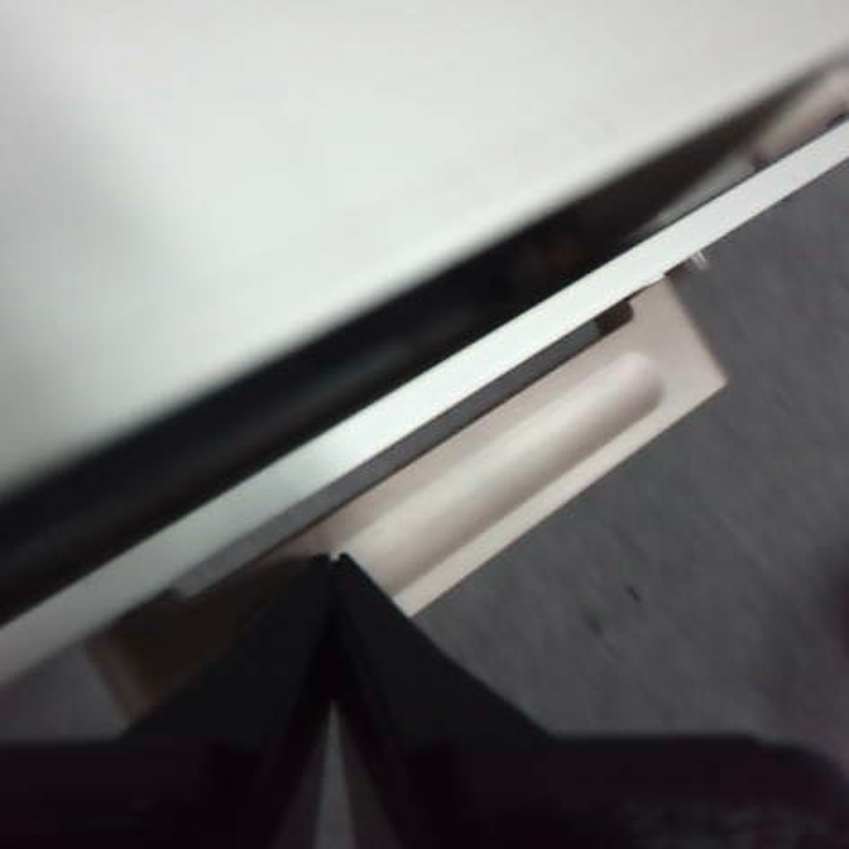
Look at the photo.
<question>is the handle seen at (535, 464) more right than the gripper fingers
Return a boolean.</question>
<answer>True</answer>
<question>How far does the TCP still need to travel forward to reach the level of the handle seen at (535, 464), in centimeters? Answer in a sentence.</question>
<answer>The gripper's remaining advance to be level with the handle seen at (535, 464) is 2.8 cm.</answer>
